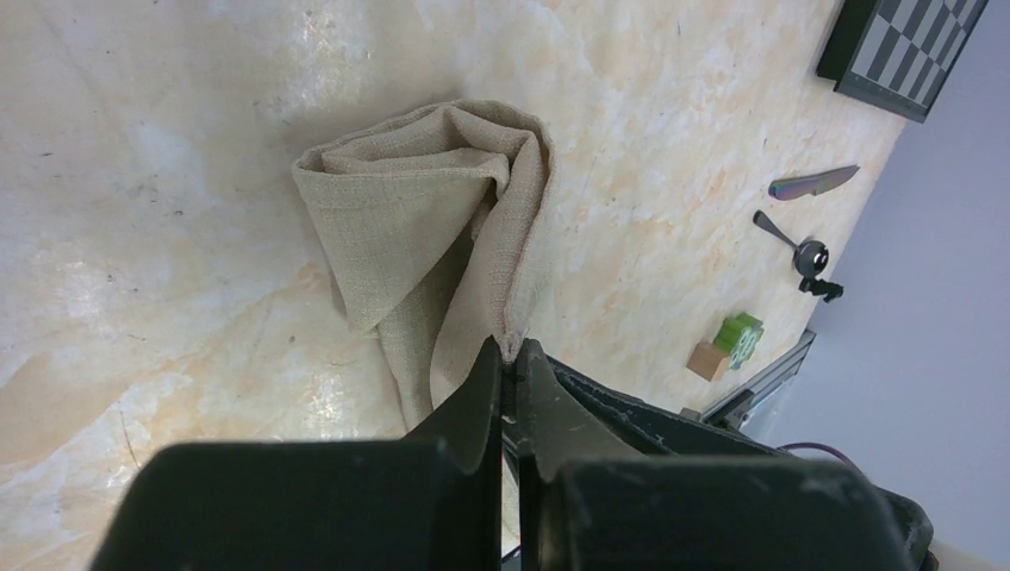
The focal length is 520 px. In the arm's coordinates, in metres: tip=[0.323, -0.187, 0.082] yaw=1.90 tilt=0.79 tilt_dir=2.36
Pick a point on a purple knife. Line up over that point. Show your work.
Purple knife: at (787, 189)
Where the gripper would land: (465, 318)
Offset right in the picture ≈ 0.360 m
Offset up in the picture ≈ -0.059 m (measured parallel to the ground, though from here the point appears above the landing spot)
Picture right, in the arm's axes = (cos(yaw), sin(yaw)) = (cos(1.90), sin(1.90)) = (-0.323, 0.946)
Picture up, in the arm's axes = (-sin(yaw), cos(yaw)) = (-0.946, -0.323)
Move = offset right × picture right + offset up × picture up = 0.360 × (-0.323, 0.946) + (-0.059) × (-0.946, -0.323) = (-0.060, 0.360) m
Target = tip + move = (0.323, -0.187) + (-0.060, 0.360) = (0.263, 0.173) m
Distance to move = √((-0.060)² + 0.360²) = 0.365 m
Lined up already (within 0.02 m)? 0.365 ≥ 0.02, so no
